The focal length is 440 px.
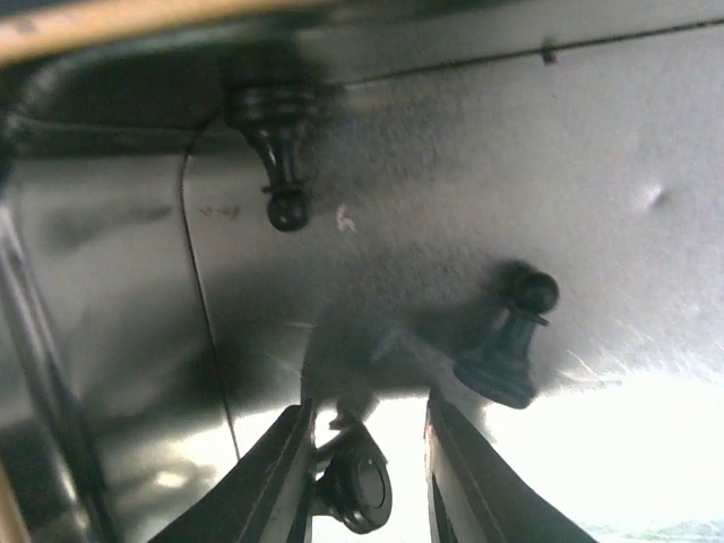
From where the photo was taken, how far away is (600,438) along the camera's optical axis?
0.305ft

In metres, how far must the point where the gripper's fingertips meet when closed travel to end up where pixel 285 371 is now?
0.022

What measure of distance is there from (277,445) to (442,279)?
0.143ft

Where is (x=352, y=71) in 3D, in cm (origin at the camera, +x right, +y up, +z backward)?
(-0.1, 3.2, -7.0)

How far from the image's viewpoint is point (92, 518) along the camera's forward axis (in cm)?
6.1

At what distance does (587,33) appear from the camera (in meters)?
0.070

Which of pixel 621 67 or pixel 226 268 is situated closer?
pixel 621 67

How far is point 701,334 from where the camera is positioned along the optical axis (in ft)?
0.277

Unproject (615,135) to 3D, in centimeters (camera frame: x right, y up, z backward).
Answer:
(4.5, 2.4, -7.7)

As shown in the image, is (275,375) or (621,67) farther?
(275,375)

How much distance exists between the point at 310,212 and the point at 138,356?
0.134ft

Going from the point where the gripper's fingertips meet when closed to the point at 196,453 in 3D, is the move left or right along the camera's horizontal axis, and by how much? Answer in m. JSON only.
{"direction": "left", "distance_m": 0.036}

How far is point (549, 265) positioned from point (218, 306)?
6.9 centimetres

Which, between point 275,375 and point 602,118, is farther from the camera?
point 275,375

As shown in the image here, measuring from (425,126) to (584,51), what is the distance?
0.029 metres

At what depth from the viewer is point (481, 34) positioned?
61 mm

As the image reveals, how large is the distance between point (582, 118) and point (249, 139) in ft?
0.190

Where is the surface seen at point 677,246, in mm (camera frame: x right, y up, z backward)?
(59, 5, -81)

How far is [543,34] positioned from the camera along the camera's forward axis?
67mm

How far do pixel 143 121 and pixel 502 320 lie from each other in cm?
7.3

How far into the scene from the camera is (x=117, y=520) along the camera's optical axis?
2.57 inches

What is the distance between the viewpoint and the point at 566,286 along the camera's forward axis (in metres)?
0.086

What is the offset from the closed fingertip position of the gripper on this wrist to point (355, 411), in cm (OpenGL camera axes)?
(-0.3, 0.2, -0.4)

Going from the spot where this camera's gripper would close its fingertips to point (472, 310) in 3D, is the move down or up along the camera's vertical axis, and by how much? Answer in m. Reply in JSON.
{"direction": "up", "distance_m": 0.026}

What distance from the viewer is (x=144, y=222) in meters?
0.080
